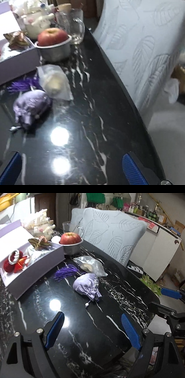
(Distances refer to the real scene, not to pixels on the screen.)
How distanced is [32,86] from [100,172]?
226mm

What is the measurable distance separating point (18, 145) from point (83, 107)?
5.00 inches

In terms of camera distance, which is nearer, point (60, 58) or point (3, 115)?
point (3, 115)

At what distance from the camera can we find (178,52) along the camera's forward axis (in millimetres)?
313

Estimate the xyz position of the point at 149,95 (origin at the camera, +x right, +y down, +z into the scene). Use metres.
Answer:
(0.159, 0.005, 0.394)

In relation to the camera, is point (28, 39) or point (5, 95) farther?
point (28, 39)

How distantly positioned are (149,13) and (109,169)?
441 millimetres

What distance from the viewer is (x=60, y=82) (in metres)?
0.256

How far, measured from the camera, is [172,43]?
12.20 inches

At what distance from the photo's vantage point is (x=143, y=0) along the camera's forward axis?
0.425 meters

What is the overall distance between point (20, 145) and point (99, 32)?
1.973 ft

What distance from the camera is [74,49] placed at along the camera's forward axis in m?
0.436

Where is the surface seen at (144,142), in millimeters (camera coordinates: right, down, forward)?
(78, 70, 199)

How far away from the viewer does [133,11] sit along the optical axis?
1.511ft

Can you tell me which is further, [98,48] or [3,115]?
[98,48]

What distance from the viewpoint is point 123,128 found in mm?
220

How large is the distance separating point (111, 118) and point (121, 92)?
6.9cm

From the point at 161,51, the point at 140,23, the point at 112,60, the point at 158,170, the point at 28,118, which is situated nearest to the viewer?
the point at 158,170

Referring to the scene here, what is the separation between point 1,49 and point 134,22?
479mm

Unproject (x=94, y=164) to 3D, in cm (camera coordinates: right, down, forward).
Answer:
(0.5, 9.2, 17.6)

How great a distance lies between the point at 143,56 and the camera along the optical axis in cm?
41.0

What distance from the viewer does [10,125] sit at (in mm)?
226

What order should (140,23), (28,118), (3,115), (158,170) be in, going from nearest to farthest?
1. (158,170)
2. (28,118)
3. (3,115)
4. (140,23)
